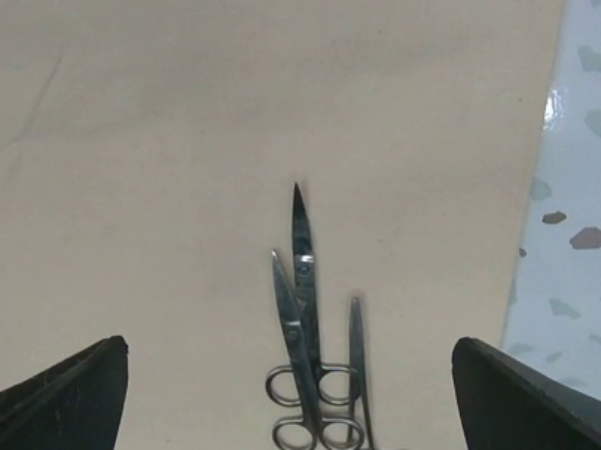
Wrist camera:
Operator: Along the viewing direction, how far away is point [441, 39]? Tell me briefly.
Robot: In camera coordinates, point [441, 39] has a depth of 0.236 m.
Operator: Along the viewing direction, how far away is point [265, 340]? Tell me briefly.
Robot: In camera coordinates, point [265, 340] has a depth of 0.305 m.
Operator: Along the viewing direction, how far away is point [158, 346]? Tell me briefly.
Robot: In camera coordinates, point [158, 346] has a depth of 0.311 m.
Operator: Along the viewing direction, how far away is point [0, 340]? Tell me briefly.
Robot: In camera coordinates, point [0, 340] has a depth of 0.316 m.
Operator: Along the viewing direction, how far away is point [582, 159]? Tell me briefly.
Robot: In camera coordinates, point [582, 159] has a depth of 0.257 m.
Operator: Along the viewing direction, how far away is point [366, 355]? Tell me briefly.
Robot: In camera coordinates, point [366, 355] has a depth of 0.306 m.
